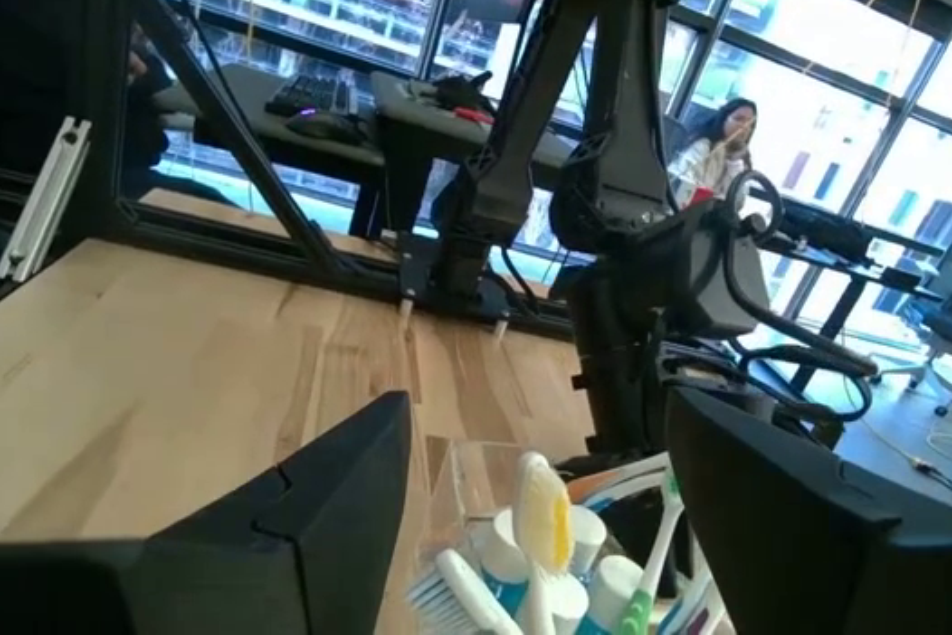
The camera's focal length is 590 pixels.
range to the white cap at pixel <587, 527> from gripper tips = 15.2 cm
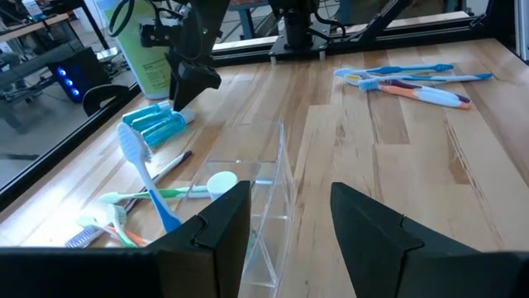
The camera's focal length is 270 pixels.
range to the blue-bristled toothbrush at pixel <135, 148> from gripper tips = 14.0 cm
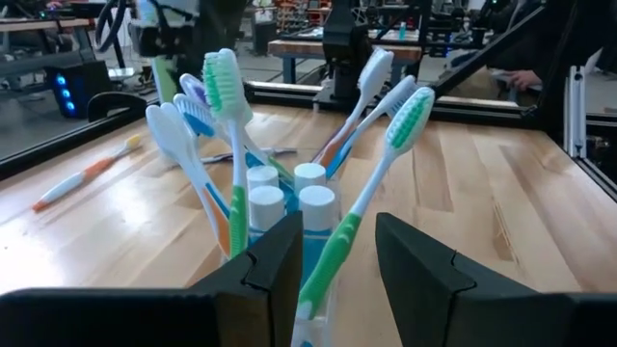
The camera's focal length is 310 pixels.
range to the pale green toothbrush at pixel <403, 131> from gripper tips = 5.4 cm
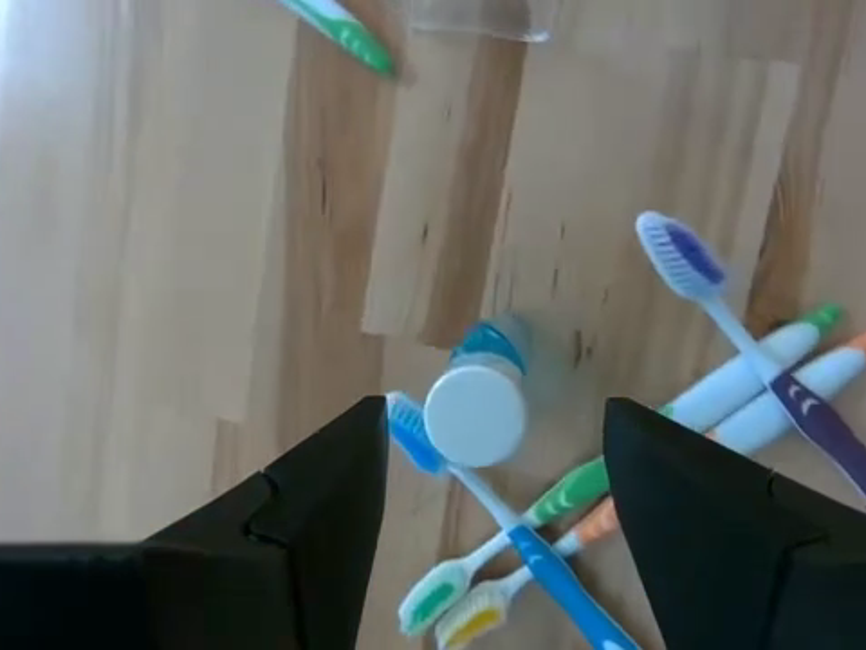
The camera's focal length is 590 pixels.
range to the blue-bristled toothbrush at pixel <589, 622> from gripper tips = 15.8 cm
